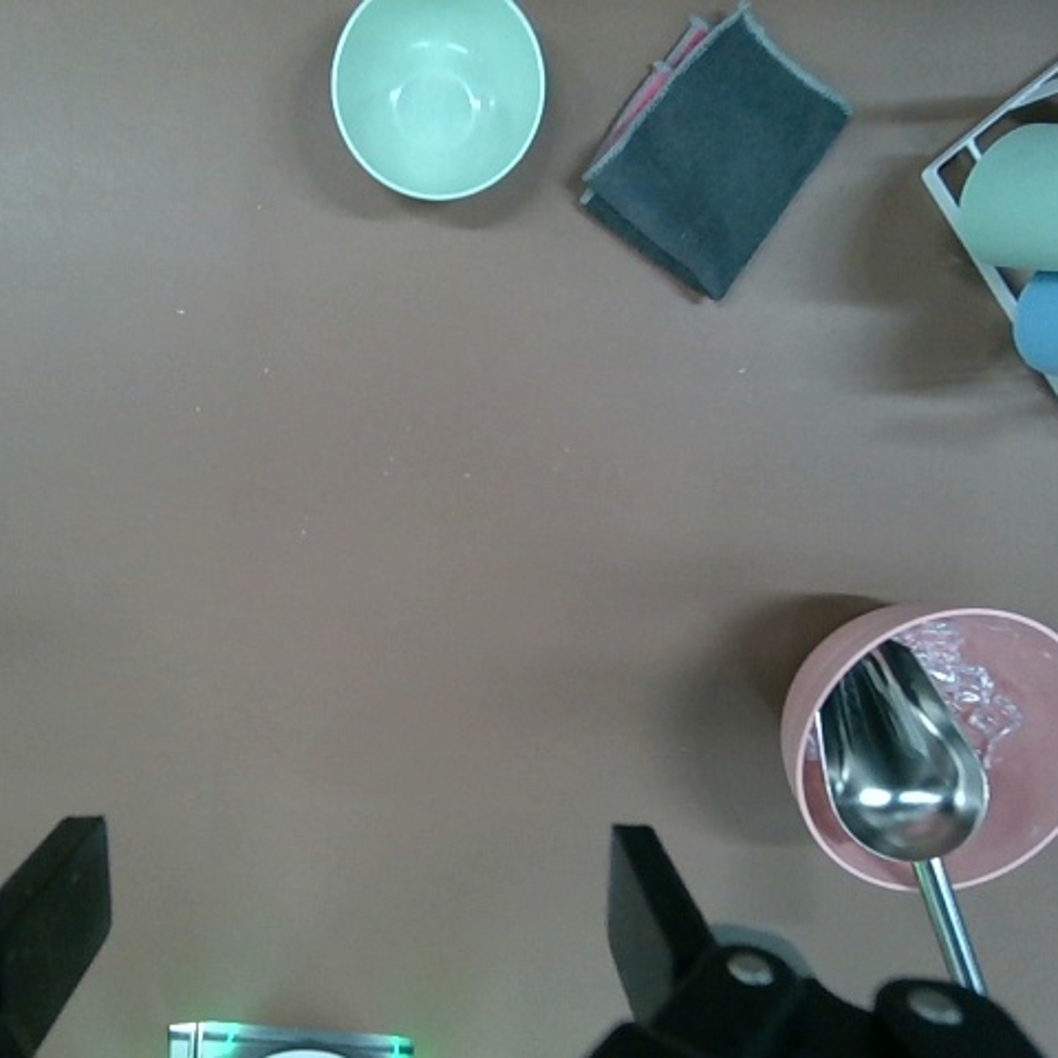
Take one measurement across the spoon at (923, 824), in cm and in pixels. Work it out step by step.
Real span ≈ 8.4 cm
Opposite edges: (877, 854), (986, 784)
Apparent span = √((986 - 877)² + (854 - 784)²) = 130 px
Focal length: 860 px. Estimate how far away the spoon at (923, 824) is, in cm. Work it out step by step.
Distance from the camera = focal length · real span / apparent span = 860 · 8.4 / 130 = 55.6 cm
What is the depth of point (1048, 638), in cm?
54.1
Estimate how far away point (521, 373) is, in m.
0.57
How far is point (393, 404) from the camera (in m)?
0.57
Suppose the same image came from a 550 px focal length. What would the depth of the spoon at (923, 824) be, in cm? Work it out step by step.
Distance from the camera = focal length · real span / apparent span = 550 · 8.4 / 130 = 35.5 cm
